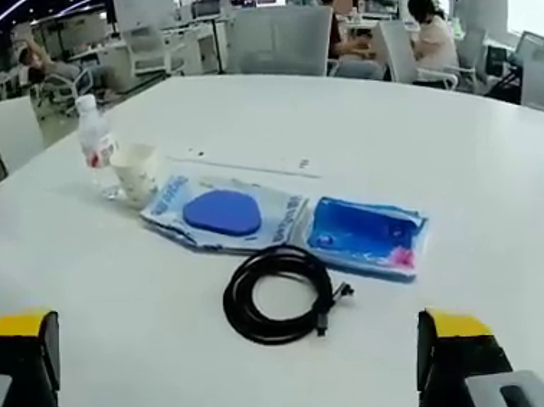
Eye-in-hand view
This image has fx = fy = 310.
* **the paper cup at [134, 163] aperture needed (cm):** 6.0
